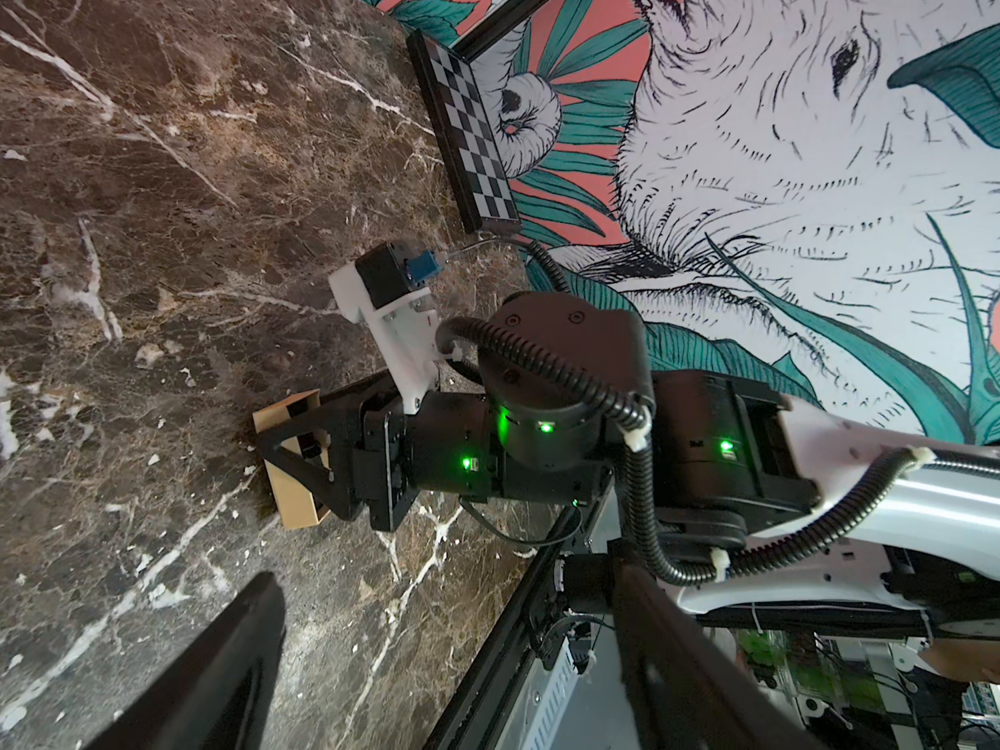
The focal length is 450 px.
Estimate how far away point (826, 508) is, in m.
0.207
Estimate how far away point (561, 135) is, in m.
0.765
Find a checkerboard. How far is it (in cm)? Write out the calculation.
Location: (460, 121)
Endpoints: (438, 42), (497, 233)
Size in pixels = √((497 - 438)² + (233 - 42)²) = 200 px
Actual size ≈ 28.1 cm
Depth = focal length × actual size / size in pixels = 450 × 28.1 / 200 = 63.2 cm
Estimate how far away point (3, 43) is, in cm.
25.8
